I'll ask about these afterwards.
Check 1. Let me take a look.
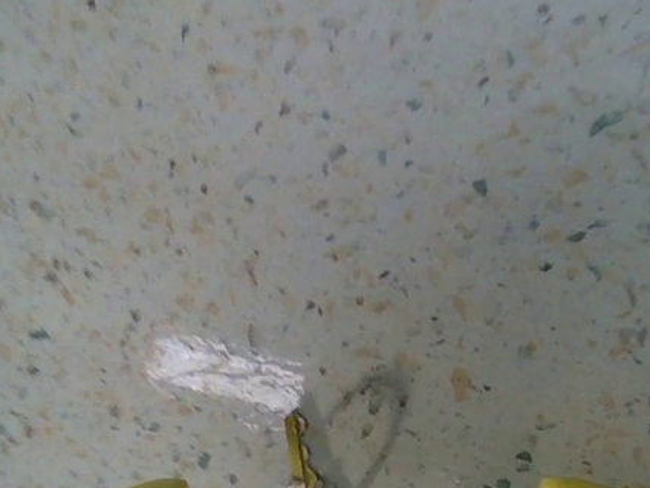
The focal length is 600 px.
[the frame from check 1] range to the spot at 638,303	93 mm.
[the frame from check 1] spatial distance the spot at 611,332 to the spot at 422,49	56 mm.
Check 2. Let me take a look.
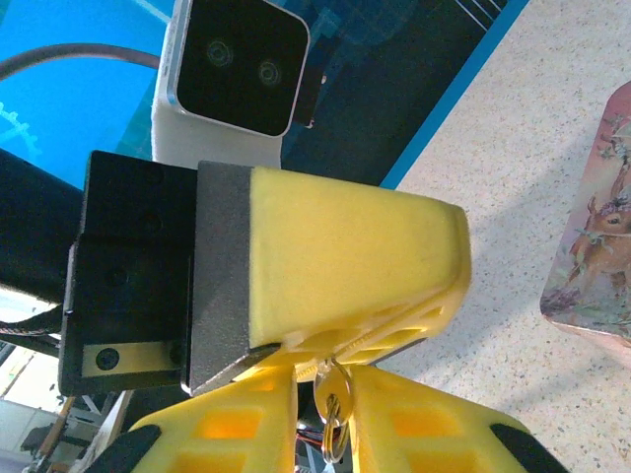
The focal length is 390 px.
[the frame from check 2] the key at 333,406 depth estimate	88 mm.
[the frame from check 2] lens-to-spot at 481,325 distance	371 mm.
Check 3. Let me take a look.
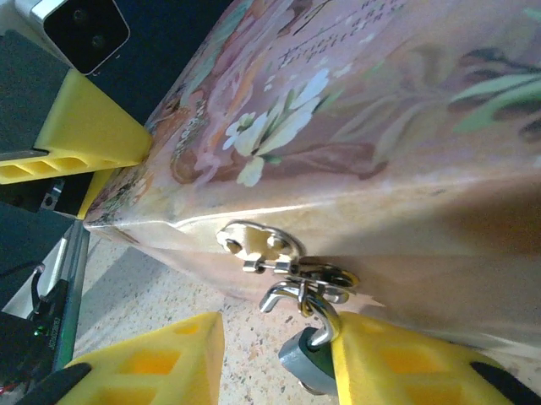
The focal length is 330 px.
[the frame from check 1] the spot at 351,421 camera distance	113 mm.
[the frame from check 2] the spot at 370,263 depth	66 mm.
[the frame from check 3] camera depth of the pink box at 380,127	50 mm.
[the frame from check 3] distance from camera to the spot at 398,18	64 mm.
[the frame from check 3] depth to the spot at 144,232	103 mm.
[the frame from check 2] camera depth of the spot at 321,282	66 mm.
